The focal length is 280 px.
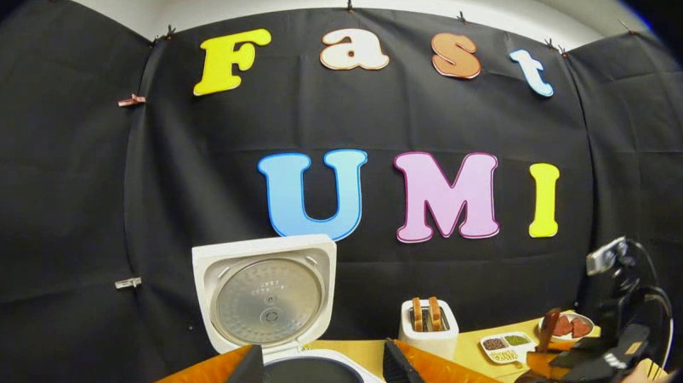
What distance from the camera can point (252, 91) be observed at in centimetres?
80.7

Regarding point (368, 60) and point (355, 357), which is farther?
point (368, 60)

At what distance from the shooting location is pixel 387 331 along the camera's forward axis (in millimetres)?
753

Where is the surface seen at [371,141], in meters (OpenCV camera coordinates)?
(0.090, -0.172, 0.803)

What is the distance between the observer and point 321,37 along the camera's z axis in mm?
829

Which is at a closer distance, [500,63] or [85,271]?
[85,271]

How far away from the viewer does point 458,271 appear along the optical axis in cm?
75.6

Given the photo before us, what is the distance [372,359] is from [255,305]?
0.42 meters

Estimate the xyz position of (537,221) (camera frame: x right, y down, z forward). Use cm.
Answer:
(65.2, 8.5, 72.9)

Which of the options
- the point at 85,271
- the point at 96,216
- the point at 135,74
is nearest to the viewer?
the point at 85,271

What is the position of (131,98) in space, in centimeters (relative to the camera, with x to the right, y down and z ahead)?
(-74.8, -42.4, 72.9)

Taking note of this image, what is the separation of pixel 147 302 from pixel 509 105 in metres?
1.47

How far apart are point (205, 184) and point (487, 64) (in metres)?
1.10

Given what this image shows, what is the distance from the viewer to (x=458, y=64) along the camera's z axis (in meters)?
0.82

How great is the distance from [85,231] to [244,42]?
2.952 feet

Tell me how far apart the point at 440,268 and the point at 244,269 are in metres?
0.61

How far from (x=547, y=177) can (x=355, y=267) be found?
0.74 m

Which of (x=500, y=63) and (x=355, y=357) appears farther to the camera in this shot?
(x=500, y=63)

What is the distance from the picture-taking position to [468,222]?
0.77 m

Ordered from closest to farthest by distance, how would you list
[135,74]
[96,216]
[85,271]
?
[85,271] → [96,216] → [135,74]

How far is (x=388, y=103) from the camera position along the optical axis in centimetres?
81.3

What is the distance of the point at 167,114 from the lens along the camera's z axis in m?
0.78

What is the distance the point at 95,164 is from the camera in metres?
0.59
